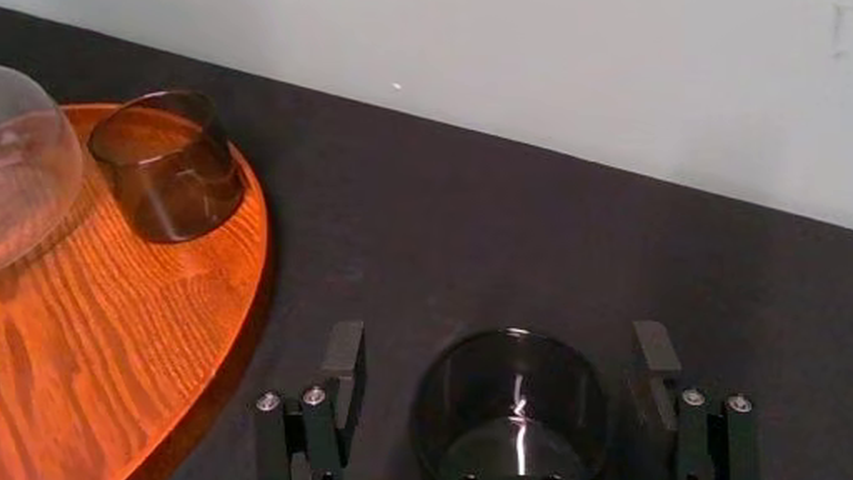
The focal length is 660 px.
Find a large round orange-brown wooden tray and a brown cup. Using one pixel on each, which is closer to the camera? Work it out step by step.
Large round orange-brown wooden tray: at (92, 359), depth ≈ 30.1 cm
Brown cup: at (169, 192), depth ≈ 33.9 cm
Comparison: 30.1 < 33.9
Answer: large round orange-brown wooden tray
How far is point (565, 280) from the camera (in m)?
0.329
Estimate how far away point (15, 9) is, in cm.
64.4
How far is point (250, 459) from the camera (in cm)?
26.2
